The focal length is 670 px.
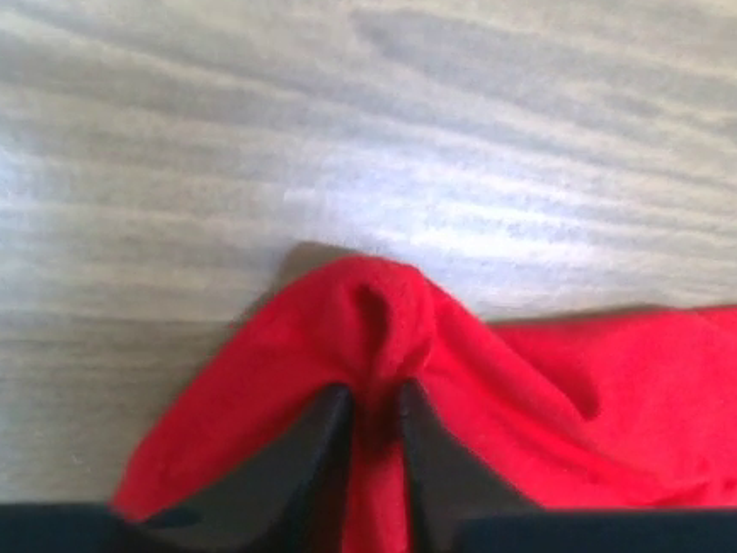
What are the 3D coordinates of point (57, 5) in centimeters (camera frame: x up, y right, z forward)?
(5.1, -5.9, 13.0)

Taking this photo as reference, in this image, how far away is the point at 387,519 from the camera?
166mm

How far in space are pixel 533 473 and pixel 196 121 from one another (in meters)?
0.12

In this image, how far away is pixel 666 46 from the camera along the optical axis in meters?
0.18

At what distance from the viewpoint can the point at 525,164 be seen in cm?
17.0

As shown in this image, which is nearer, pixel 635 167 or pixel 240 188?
pixel 240 188

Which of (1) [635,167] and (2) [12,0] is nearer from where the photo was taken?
(2) [12,0]

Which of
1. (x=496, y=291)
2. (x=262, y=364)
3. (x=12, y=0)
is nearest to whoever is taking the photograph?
(x=12, y=0)

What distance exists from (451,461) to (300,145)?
83mm

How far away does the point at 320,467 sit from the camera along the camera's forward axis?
0.310 feet

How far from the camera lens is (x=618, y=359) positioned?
18.2 centimetres

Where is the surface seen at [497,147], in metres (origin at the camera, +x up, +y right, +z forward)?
(0.032, 0.032, 0.166)

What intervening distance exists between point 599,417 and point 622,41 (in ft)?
0.33

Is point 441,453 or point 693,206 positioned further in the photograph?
point 693,206

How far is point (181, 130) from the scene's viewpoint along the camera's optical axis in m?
0.14

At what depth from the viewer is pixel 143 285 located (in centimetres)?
14.3

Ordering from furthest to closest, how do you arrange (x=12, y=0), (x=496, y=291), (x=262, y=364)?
(x=496, y=291) → (x=262, y=364) → (x=12, y=0)

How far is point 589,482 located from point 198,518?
0.14 metres

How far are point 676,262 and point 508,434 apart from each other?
73mm

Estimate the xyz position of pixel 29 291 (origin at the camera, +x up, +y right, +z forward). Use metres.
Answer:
(-0.003, -0.068, 0.136)

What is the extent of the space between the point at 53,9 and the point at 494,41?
9.5 centimetres

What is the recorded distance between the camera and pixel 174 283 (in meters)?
0.14

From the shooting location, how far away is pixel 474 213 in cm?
16.7
